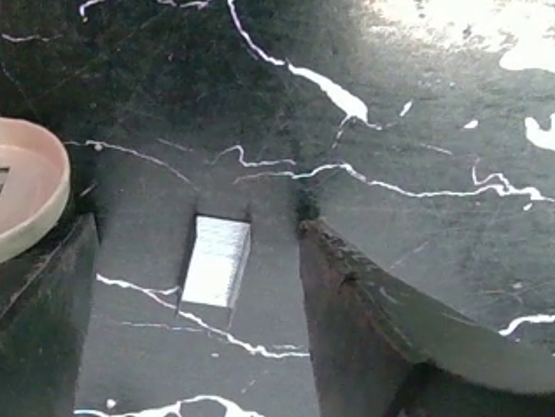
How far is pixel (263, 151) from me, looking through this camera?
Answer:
5.6 inches
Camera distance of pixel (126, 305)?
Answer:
6.5 inches
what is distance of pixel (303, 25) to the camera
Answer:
4.9 inches
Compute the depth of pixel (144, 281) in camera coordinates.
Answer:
6.3 inches
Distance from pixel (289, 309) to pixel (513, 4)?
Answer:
3.3 inches
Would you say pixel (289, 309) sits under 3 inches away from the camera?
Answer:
No
